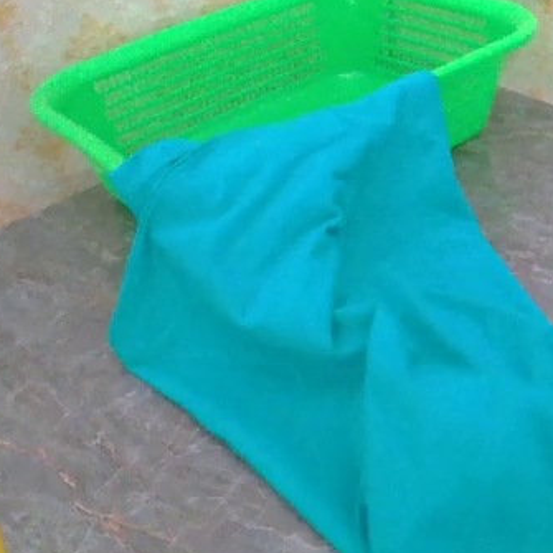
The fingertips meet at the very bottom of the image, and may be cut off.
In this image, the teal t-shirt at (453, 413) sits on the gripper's right.
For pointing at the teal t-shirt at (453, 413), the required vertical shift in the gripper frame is down.
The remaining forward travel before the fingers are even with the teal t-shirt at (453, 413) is 18cm.
